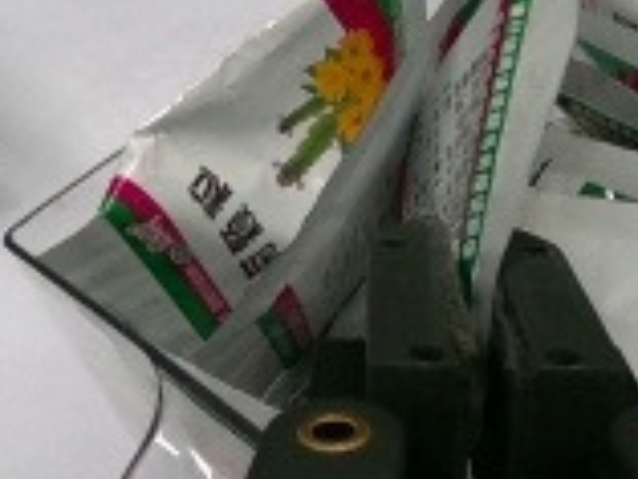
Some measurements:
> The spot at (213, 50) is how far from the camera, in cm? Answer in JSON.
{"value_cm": 33.7}
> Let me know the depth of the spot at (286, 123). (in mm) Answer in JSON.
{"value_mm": 148}
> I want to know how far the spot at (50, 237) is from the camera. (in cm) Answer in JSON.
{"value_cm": 12.9}
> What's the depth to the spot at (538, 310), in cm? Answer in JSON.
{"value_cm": 8.5}
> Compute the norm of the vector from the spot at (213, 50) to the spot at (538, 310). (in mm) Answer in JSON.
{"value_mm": 270}
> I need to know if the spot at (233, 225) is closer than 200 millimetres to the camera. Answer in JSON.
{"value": true}
